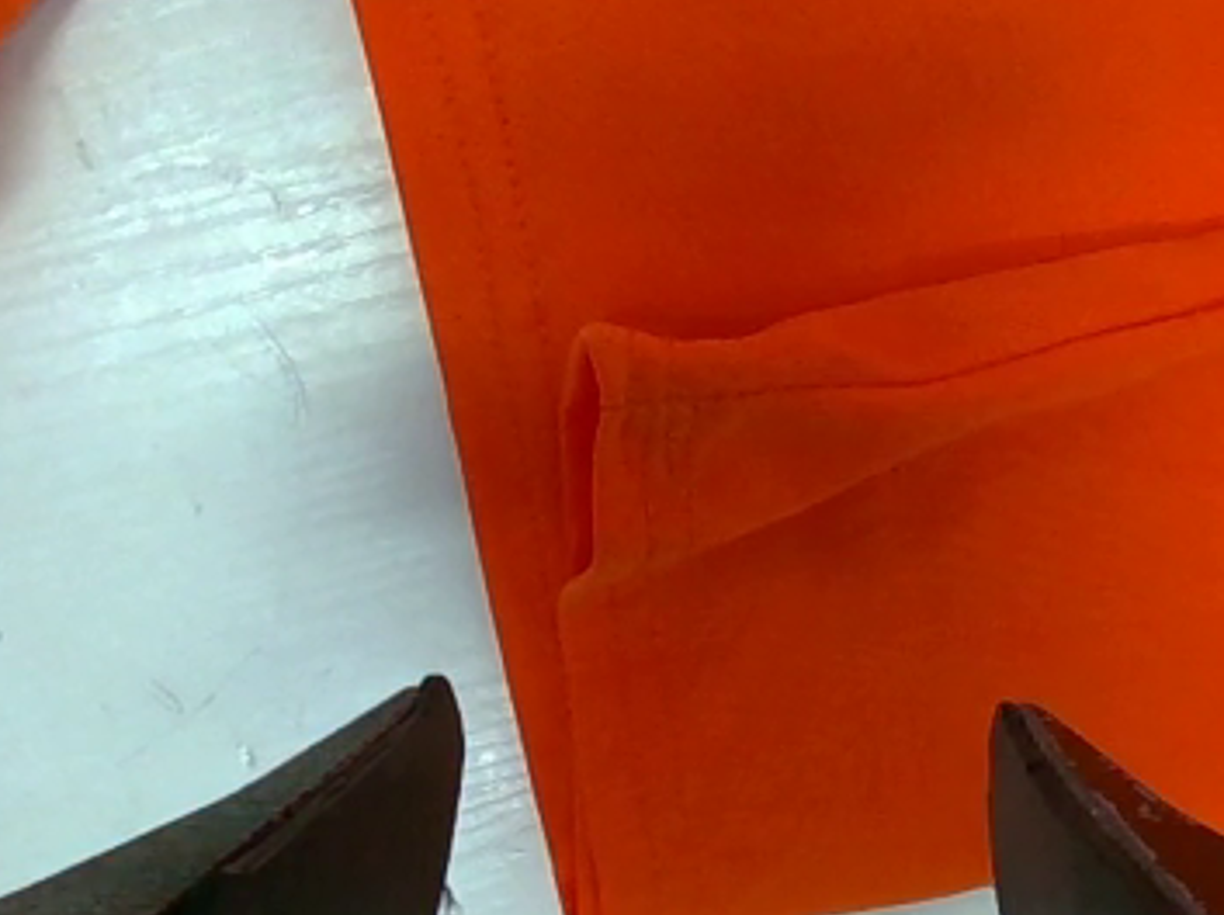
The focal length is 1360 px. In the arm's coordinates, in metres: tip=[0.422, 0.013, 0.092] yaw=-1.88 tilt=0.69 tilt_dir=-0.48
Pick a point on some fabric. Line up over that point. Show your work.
Fabric: at (1191, 237)
Going straight down, the gripper lands at: (678, 581)
Offset right in the picture ≈ 0.083 m
Offset up in the picture ≈ 0.056 m
Picture right, in the arm's axes = (cos(yaw), sin(yaw)) = (cos(-1.88), sin(-1.88)) = (-0.304, -0.953)
Picture up, in the arm's axes = (-sin(yaw), cos(yaw)) = (0.953, -0.304)
Move = offset right × picture right + offset up × picture up = 0.083 × (-0.304, -0.953) + 0.056 × (0.953, -0.304) = (0.028, -0.096) m
New position = tip + move = (0.422, 0.013) + (0.028, -0.096) = (0.450, -0.083) m
Length of the move = √(0.028² + (-0.096)²) = 0.100 m
Lined up already (within 0.02 m)? 0.100 ≥ 0.02, so no
